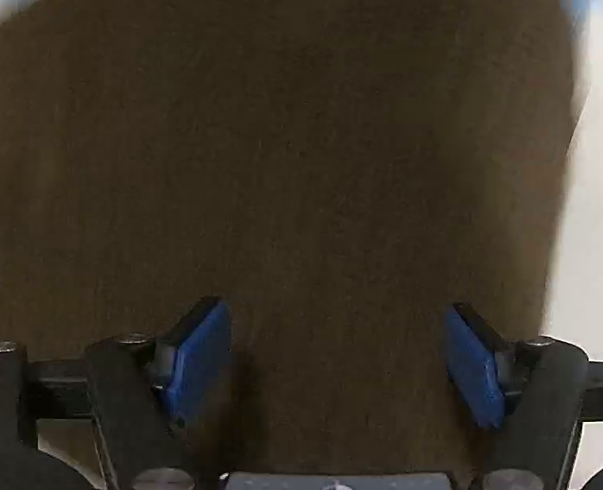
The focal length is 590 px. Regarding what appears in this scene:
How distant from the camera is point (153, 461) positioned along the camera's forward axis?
6.6 cm

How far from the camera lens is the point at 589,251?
262 millimetres

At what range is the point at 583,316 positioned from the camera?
0.808 feet

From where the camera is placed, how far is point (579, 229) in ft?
0.880

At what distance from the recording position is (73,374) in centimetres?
9.2

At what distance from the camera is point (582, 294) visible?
25.2 centimetres

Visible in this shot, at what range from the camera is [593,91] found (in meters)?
0.308

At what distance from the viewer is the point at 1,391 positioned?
3.08 inches

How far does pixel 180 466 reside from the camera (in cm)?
6.5
